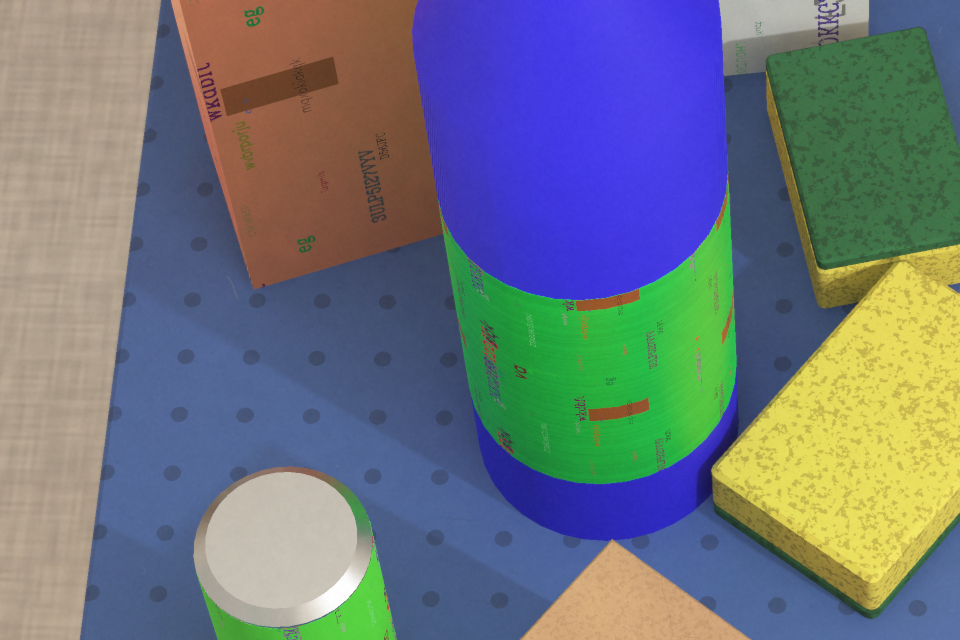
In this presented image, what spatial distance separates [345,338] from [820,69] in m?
0.19

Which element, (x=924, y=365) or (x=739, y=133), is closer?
(x=924, y=365)

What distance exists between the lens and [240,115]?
3.962 ft

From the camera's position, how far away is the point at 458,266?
3.705 ft

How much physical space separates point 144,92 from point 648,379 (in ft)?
4.16

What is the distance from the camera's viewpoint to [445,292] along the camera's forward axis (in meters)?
1.29

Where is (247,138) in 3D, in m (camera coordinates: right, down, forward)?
(-0.076, -0.059, 1.219)

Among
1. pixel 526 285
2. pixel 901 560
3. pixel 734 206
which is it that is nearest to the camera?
pixel 526 285

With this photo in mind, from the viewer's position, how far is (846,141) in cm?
127.0

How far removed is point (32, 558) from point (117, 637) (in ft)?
3.25

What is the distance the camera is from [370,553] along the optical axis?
1.09 m

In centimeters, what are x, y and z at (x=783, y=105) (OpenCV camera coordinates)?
(10.4, -7.4, 127.9)

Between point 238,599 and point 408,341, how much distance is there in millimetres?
214

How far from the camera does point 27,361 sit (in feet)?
7.49

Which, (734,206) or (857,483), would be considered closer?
(857,483)

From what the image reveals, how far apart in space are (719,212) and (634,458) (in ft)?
0.36

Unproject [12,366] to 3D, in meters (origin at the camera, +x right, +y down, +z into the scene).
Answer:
(-0.286, 0.028, 2.281)

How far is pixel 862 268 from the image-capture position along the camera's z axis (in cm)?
125.4

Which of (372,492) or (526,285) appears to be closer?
(526,285)

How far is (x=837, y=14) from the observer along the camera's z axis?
1.30 m

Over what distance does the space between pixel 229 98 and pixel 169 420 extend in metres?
0.13

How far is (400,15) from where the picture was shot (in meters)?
1.19

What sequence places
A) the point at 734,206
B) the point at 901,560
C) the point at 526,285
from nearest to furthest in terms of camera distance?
the point at 526,285, the point at 901,560, the point at 734,206
